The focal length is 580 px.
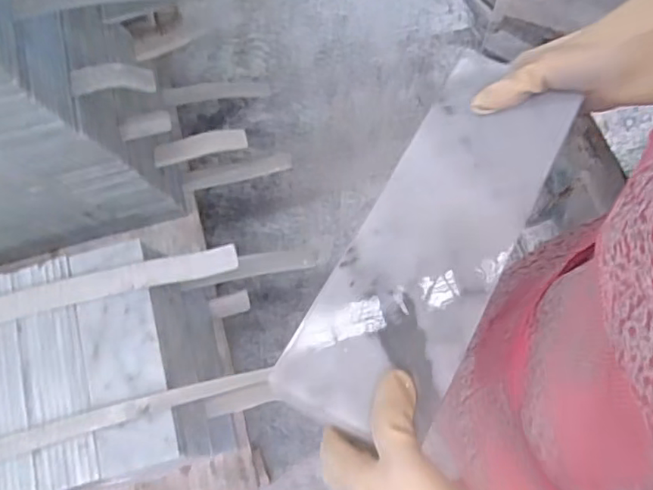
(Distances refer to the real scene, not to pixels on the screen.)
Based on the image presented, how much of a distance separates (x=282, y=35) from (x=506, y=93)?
113.1 cm

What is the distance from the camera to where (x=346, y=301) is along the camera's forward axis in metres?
0.383

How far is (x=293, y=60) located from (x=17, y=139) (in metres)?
0.813

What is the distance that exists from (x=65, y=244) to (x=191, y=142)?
0.291 metres

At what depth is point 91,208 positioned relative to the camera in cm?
97.5

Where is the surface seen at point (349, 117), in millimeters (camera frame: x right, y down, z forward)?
(55, -296, 1387)

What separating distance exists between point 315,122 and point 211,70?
29.5 centimetres

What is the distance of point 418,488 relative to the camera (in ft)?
1.028

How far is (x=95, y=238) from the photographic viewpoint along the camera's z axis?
3.492ft

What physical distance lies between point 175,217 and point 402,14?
802 mm

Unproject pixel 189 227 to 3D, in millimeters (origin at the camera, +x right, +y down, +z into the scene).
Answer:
(-246, -30, 1079)

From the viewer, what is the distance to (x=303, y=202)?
1330mm

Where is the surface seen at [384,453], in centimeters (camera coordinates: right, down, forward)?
(3.3, 11.8, 32.1)

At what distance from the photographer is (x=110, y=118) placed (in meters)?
0.856

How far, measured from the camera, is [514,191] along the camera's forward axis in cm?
41.3

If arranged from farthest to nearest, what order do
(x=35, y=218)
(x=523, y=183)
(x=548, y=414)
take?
(x=35, y=218), (x=523, y=183), (x=548, y=414)

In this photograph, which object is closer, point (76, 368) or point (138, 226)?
point (76, 368)

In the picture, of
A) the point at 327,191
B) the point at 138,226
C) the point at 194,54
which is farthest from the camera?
the point at 194,54

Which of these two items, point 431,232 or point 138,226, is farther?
point 138,226

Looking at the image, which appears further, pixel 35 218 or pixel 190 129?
pixel 190 129

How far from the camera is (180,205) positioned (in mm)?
1043

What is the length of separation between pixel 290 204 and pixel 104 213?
444 millimetres

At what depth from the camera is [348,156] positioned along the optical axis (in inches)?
53.31
